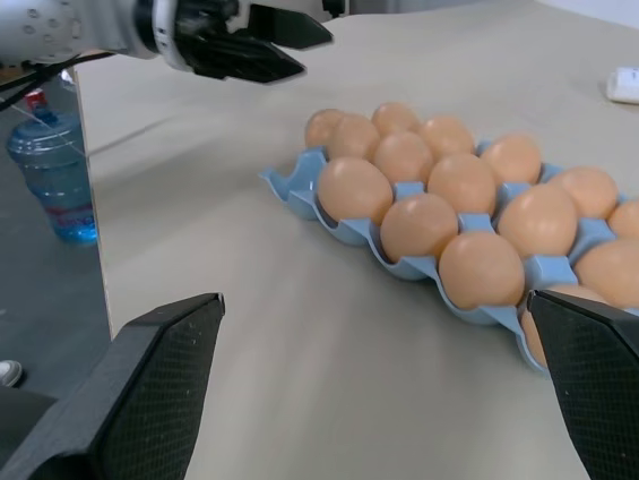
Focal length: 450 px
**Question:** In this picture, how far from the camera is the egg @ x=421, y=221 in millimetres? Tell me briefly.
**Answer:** Looks like 251 mm.

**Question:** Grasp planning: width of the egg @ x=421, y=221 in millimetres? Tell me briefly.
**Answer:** 44 mm wide.

